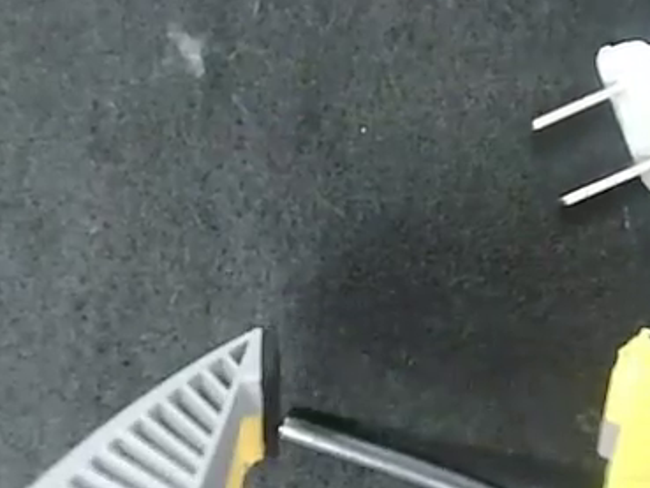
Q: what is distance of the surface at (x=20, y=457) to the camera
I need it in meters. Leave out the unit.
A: 0.143
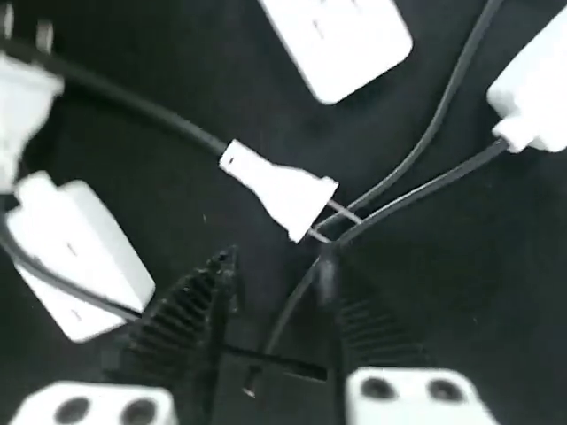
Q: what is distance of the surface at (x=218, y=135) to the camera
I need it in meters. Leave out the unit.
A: 0.144
